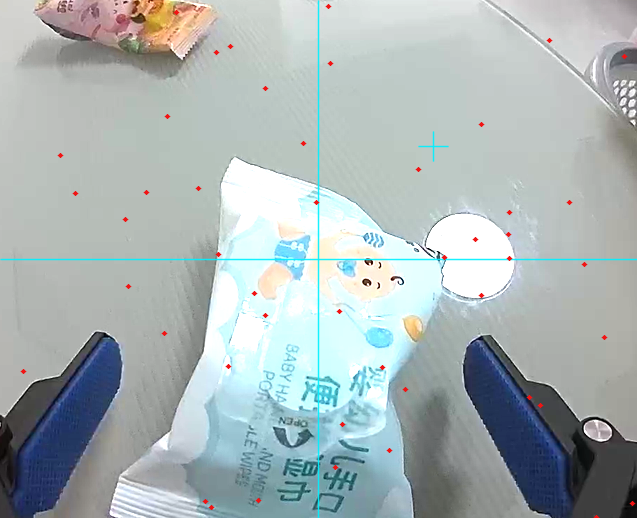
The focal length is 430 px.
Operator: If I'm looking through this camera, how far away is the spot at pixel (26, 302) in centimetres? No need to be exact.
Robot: 13
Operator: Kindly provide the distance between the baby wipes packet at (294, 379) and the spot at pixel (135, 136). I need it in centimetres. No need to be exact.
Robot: 14
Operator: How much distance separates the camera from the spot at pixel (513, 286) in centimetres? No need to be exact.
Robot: 14
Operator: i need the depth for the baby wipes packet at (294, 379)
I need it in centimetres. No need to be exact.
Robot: 9
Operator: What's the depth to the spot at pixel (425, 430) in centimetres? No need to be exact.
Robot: 12
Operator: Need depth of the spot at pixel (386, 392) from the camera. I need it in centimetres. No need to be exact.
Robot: 9
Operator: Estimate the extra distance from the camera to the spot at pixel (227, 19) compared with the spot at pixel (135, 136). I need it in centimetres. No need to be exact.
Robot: 5
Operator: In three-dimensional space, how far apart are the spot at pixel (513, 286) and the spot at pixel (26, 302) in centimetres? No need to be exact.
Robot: 18
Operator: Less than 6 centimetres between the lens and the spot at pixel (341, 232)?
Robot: No.
